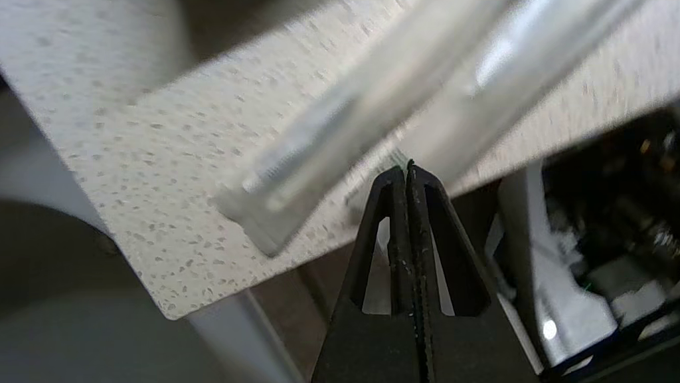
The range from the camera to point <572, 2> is 18.9 centimeters.
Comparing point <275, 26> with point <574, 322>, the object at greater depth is point <574, 322>.
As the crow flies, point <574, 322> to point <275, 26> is 90.9 centimeters.
